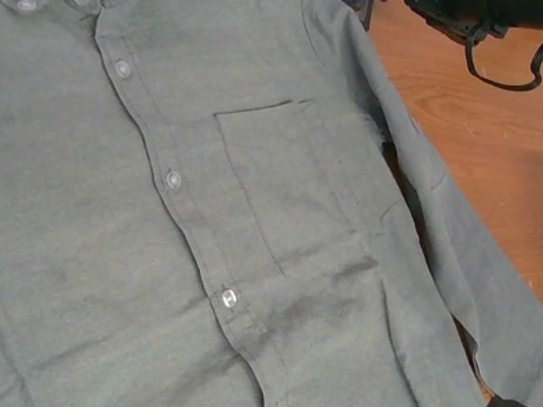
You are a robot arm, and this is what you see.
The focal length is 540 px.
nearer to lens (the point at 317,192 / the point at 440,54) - The point at 317,192
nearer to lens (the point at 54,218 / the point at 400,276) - The point at 54,218
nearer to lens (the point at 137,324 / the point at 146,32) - The point at 137,324
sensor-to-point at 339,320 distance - 15.7 inches
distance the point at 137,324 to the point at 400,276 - 9.2 inches
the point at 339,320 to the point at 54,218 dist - 8.4 inches
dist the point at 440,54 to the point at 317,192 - 11.6 inches
